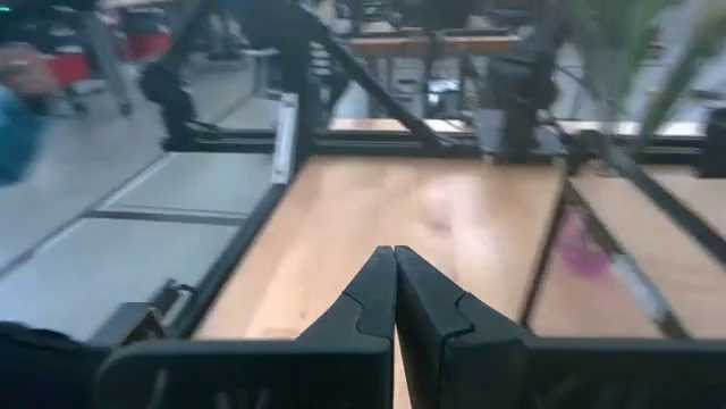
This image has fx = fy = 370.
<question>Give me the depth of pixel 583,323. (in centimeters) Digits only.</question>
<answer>31.4</answer>
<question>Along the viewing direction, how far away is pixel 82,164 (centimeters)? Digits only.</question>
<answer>257.2</answer>
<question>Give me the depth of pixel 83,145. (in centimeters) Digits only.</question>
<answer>287.0</answer>
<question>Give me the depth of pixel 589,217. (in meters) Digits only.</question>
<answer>0.211</answer>
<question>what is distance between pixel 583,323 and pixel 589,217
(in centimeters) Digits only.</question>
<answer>15.2</answer>
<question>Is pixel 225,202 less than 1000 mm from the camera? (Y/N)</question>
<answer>N</answer>
